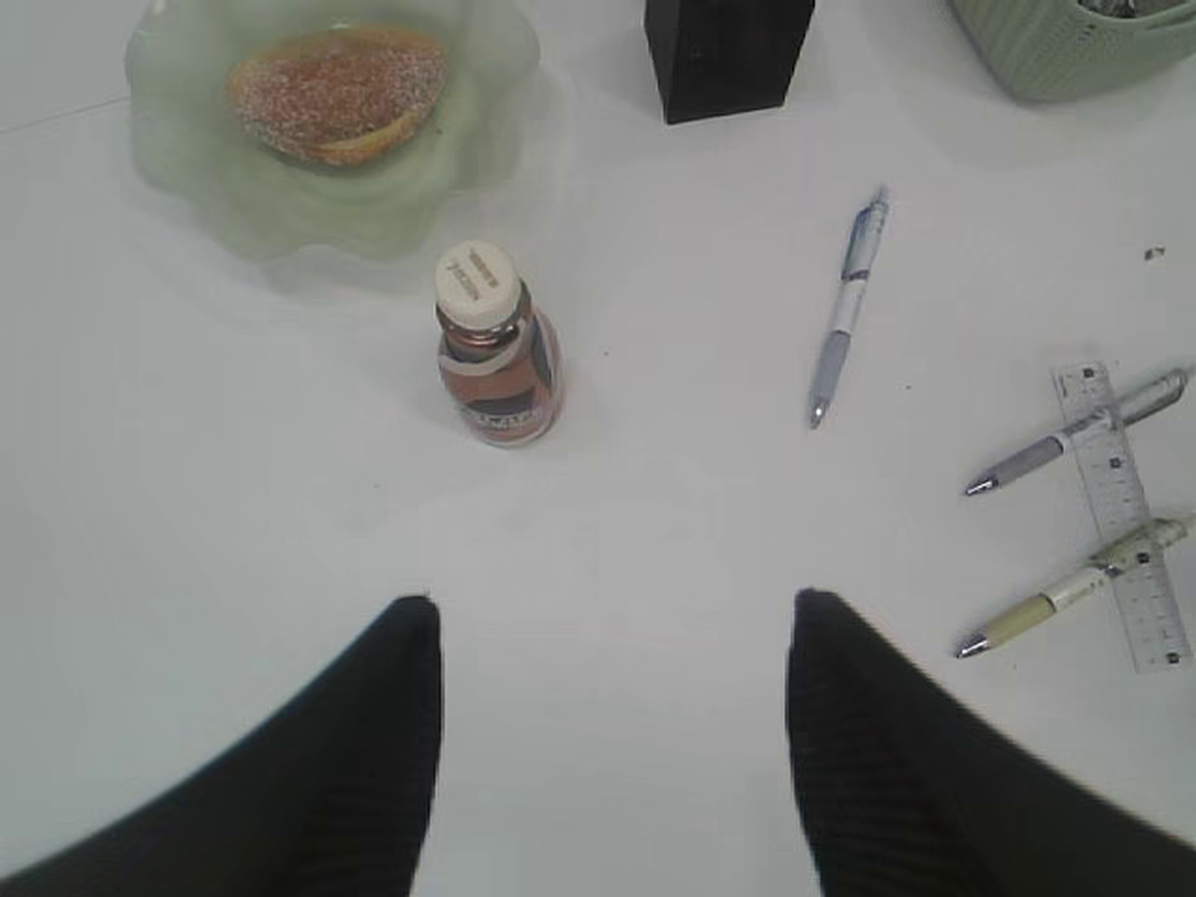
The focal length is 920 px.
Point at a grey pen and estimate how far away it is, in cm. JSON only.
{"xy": [869, 223], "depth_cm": 52.0}
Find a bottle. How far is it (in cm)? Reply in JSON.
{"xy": [499, 354], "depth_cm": 37.8}
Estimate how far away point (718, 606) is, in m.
0.473
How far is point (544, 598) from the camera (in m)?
0.474
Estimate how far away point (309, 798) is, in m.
0.074
